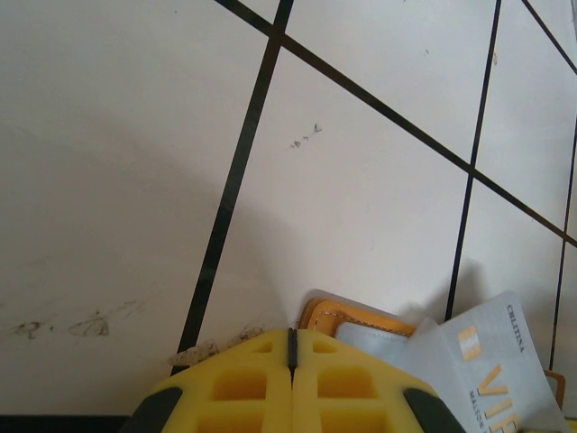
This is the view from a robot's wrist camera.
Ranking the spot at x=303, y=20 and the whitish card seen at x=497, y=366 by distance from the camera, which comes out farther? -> I'd go with the whitish card seen at x=497, y=366.
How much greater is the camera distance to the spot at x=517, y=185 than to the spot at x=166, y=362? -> Approximately 9.1 cm.
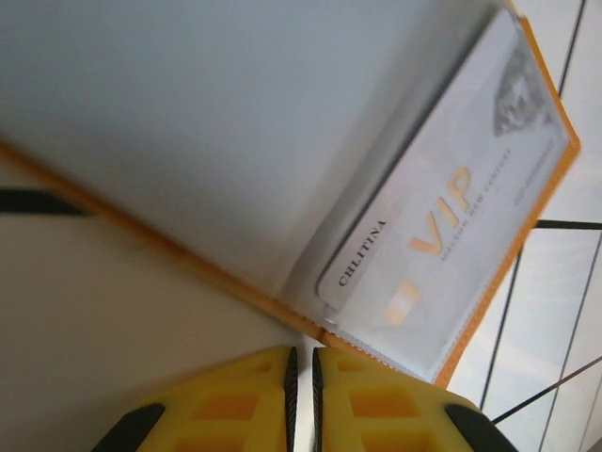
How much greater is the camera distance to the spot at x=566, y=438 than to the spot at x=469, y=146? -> Approximately 16.8 cm.
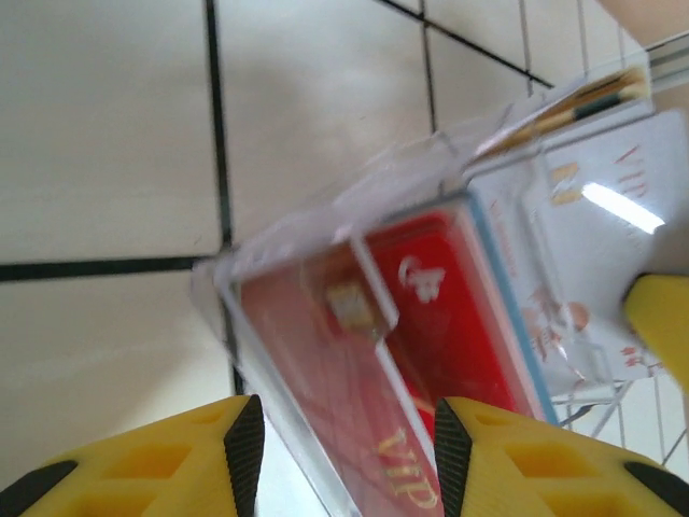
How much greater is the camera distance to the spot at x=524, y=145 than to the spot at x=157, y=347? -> Approximately 2.8 cm.
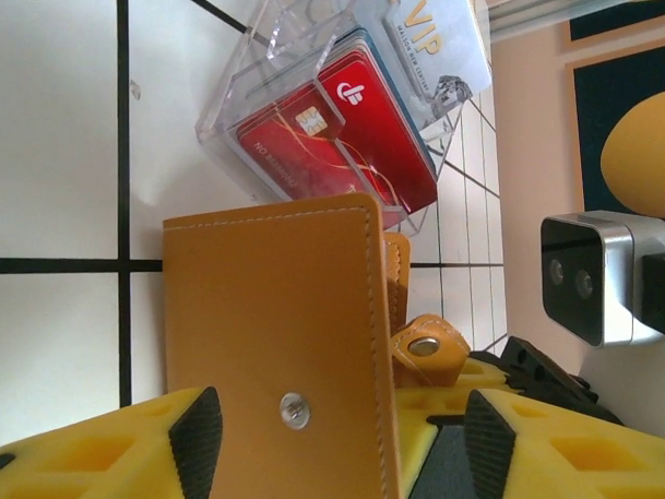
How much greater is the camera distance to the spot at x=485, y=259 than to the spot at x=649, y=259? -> Approximately 40.5 cm.
